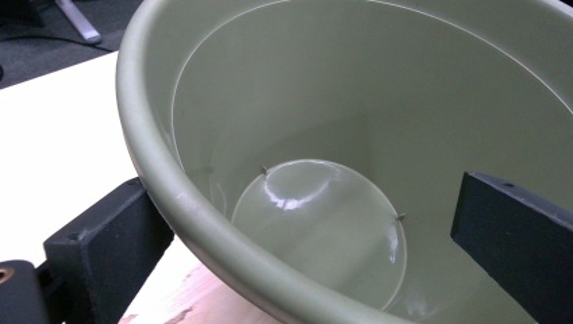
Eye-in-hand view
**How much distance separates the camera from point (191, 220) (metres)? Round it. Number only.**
0.07

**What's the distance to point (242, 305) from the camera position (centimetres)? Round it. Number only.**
23

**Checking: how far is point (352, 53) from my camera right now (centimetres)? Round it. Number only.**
19

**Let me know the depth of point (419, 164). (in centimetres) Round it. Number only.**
19

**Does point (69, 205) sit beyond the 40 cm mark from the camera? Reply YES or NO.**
NO.

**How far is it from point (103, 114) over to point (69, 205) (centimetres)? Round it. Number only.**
12

